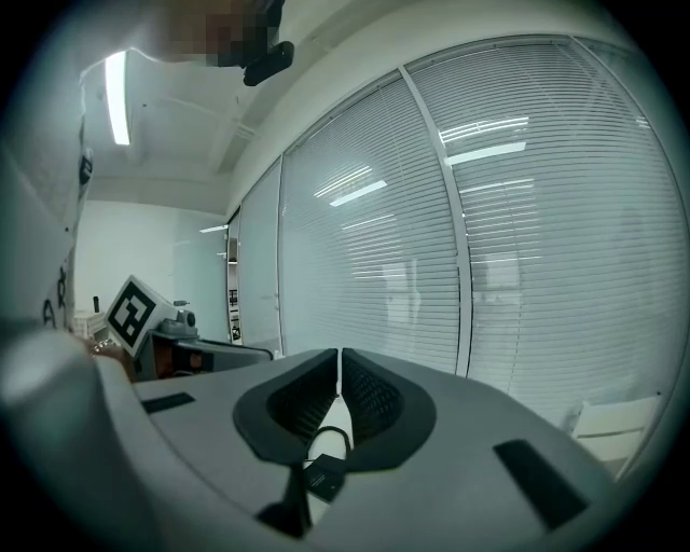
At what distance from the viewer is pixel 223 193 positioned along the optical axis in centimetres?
253.4

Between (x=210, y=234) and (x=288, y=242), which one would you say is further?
(x=210, y=234)

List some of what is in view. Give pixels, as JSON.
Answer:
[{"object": "telephone", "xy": [321, 475]}]

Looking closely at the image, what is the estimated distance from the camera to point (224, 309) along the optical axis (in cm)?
254.2

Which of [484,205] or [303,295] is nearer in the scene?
[484,205]

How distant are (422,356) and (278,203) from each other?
1344mm

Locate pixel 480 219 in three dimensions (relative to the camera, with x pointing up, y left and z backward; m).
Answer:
(0.161, -0.407, -0.398)

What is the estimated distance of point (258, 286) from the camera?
4.648 feet

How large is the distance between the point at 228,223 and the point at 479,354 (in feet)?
11.877

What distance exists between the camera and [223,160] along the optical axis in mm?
2187

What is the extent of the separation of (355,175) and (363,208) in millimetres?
192

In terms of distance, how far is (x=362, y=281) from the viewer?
26.60 inches

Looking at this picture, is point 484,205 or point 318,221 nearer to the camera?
point 484,205

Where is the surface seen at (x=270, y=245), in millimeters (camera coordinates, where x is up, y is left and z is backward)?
(224, 621, -1261)

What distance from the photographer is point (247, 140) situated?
198.6cm

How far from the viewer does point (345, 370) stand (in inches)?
3.67

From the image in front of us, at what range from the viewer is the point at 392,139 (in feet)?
1.905

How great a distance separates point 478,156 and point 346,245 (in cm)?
61.8
